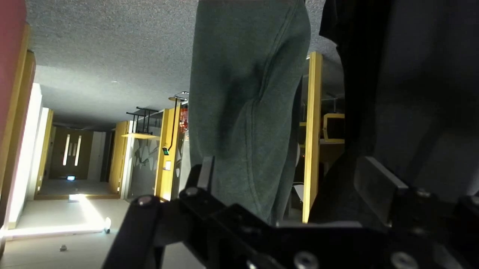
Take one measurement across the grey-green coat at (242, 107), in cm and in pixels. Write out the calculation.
True size ≈ 8.4 cm
Endpoints: (188, 102), (292, 112)
Apparent size = √((292 − 188)² + (112 − 102)²) = 104 px
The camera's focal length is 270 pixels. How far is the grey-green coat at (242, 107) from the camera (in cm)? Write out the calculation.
Depth = focal length × true size / apparent size = 270 × 8.4 / 104 = 21.8 cm
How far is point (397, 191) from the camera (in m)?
0.127
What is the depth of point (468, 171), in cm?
23.7
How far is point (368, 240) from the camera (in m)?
0.092
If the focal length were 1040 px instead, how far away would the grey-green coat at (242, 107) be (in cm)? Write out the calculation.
Depth = focal length × true size / apparent size = 1040 × 8.4 / 104 = 84.0 cm
